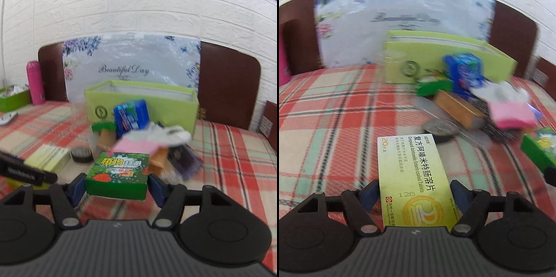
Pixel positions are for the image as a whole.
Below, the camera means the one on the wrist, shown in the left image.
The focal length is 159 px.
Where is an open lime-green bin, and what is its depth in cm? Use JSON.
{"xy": [171, 108], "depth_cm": 31.9}
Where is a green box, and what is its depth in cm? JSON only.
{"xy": [119, 176], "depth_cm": 12.7}
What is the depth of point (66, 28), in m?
0.492
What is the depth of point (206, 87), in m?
0.400
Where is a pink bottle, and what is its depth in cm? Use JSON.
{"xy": [35, 83], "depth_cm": 57.4}
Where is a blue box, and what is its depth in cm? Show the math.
Location: (131, 119)
Endpoints: (115, 122), (148, 114)
Size in the image = √((148 - 115)² + (122 - 114)²) = 34 px
Actual size ≈ 7.0 cm
Depth = focal length × actual size / size in the image = 159 × 7.0 / 34 = 32.7 cm
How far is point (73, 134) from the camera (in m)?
0.375
